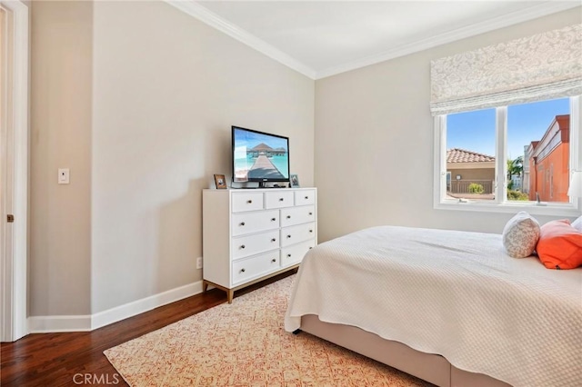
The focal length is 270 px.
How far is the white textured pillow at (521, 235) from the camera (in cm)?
162.0
